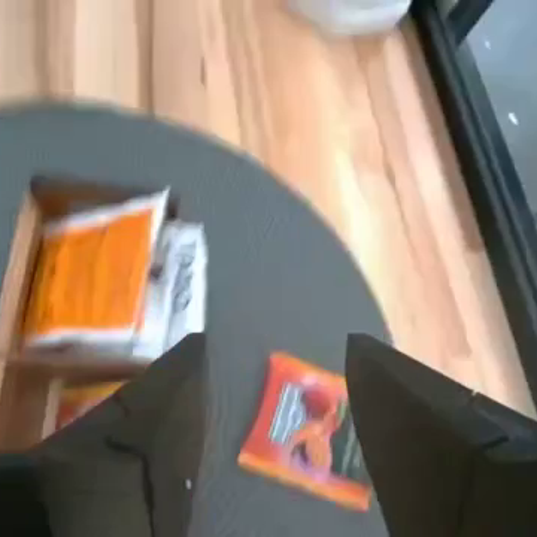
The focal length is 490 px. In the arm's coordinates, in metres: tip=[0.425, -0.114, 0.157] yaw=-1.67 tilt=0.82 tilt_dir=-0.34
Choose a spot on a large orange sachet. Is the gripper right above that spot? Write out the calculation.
Large orange sachet: at (302, 448)
Where the gripper would land: (178, 432)
Error right in the image ~ 0.067 m
Error up in the image ~ -0.007 m
Image right, in the arm's axes = (cos(yaw), sin(yaw)) = (cos(-1.67), sin(-1.67)) = (-0.099, -0.995)
Image up, in the arm's axes = (-sin(yaw), cos(yaw)) = (0.995, -0.099)
Move = error right * image right + error up * image up = 0.067 * (-0.099, -0.995) + (-0.007) * (0.995, -0.099) = (-0.014, -0.066) m
Target = tip + move = (0.425, -0.114) + (-0.014, -0.066) = (0.411, -0.180) m
Distance to move = sqrt((-0.014)**2 + (-0.066)**2) = 0.067 m
Lined up (within 0.02 m)? 0.067 >= 0.02, so no
